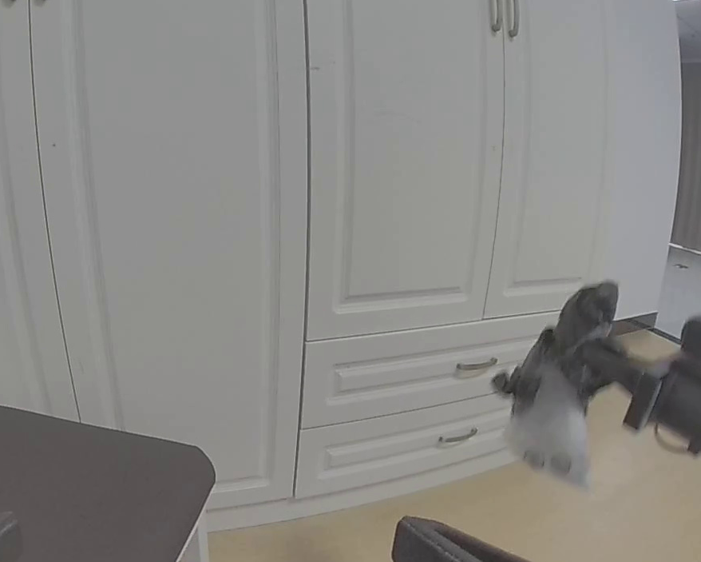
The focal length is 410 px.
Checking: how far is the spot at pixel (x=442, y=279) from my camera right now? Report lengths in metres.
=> about 0.817 meters
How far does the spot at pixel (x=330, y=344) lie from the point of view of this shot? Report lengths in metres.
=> about 0.742 meters
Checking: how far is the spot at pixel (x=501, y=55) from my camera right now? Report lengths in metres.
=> about 0.760 meters
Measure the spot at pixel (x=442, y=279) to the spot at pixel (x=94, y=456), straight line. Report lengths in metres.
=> about 0.664 meters
